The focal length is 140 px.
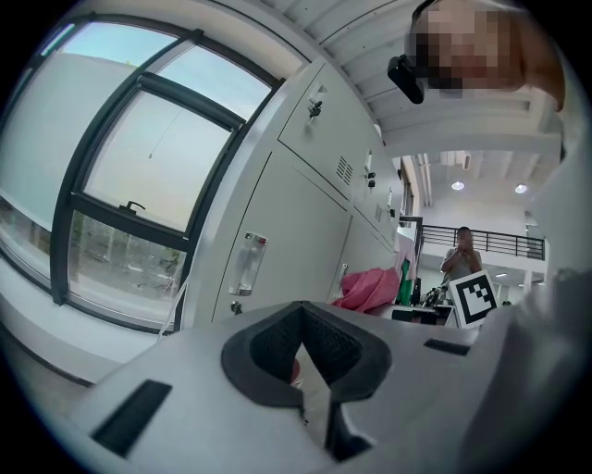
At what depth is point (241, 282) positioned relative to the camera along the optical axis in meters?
0.221

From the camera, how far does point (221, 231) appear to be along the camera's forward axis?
0.195 meters

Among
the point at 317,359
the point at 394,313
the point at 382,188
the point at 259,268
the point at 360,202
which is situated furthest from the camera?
the point at 382,188

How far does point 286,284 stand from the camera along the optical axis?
0.280 meters

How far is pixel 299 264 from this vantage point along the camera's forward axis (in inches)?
11.70

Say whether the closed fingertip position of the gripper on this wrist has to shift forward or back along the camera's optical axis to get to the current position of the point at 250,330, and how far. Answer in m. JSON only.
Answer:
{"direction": "back", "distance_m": 0.044}

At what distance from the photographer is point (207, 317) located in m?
0.186

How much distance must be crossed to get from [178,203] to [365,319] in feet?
3.153

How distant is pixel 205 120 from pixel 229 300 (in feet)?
3.491

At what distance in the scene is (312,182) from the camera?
0.297m

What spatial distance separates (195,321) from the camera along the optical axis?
0.173 meters

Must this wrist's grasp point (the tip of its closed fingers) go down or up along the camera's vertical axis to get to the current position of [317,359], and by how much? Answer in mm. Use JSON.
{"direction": "down", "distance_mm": 38}

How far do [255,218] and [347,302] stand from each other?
0.629ft

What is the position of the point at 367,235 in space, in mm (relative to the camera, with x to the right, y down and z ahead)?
(265, 3, 497)

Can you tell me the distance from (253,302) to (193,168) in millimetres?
865

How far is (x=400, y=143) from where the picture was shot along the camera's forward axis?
4.080ft

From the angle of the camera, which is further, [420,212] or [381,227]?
[420,212]

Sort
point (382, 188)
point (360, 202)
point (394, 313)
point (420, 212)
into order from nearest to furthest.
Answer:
point (394, 313) < point (360, 202) < point (382, 188) < point (420, 212)

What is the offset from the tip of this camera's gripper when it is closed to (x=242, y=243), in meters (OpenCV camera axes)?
(-0.097, -0.039, 0.107)

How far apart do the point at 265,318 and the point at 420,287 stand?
5.577m

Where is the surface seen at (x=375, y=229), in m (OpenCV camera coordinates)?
(0.322, -0.024, 0.538)

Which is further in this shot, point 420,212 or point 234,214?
point 420,212

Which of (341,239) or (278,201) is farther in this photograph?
(341,239)

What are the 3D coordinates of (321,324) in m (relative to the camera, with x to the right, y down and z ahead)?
(0.015, 0.059, 0.081)

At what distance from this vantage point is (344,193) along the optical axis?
376mm

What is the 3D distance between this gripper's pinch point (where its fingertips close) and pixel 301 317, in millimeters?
17

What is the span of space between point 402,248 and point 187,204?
6.314ft
